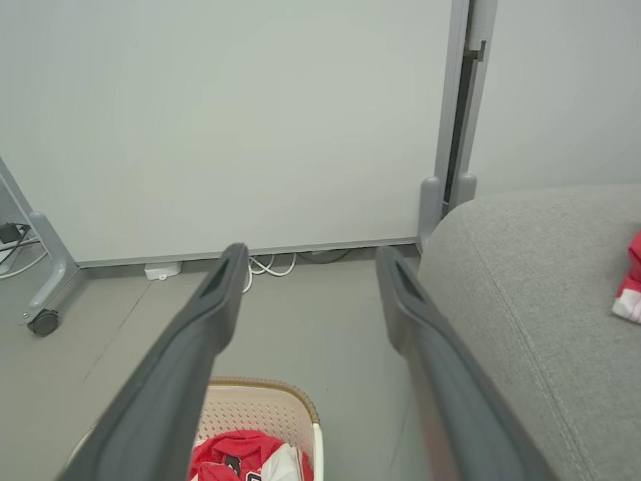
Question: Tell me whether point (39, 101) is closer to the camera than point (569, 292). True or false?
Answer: False.

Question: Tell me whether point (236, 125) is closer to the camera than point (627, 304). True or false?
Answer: False.

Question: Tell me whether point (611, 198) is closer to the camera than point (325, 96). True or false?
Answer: True.

